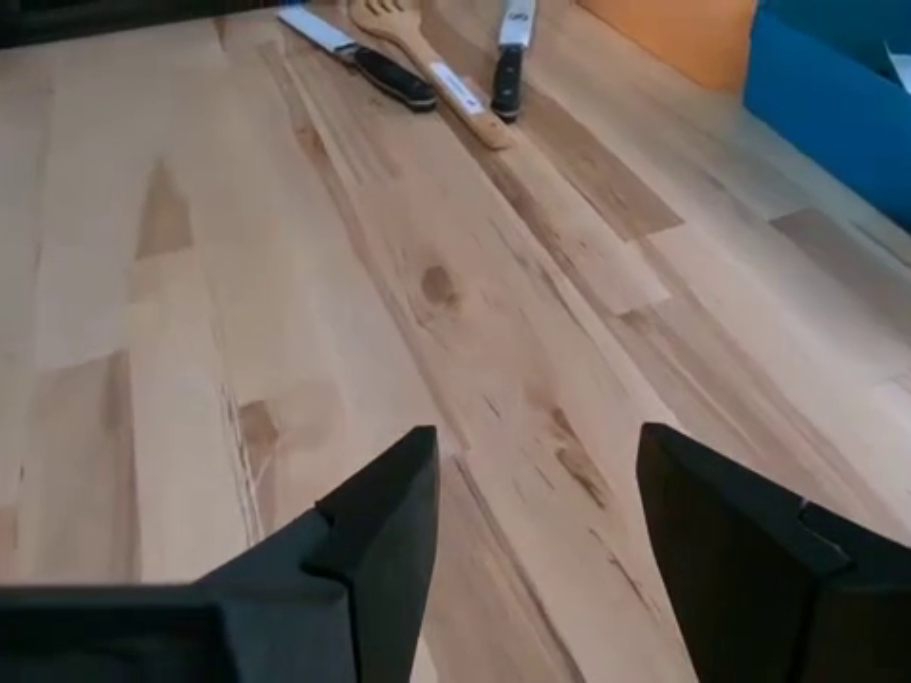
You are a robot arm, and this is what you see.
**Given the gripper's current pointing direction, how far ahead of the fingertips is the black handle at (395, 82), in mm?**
Moving straight along its axis, the tool tip reaches the level of the black handle at (395, 82) after 408 mm.

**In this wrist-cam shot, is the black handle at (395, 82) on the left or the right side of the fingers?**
The lateral correction needed for the black handle at (395, 82) is to the left.

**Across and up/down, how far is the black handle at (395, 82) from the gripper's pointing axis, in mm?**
To center the black handle at (395, 82) on the tool axis, the gripper moves 85 mm left and 76 mm up.

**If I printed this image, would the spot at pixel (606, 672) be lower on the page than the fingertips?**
Yes.

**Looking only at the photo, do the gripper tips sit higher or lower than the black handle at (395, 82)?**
The gripper tips are lower in the photo.

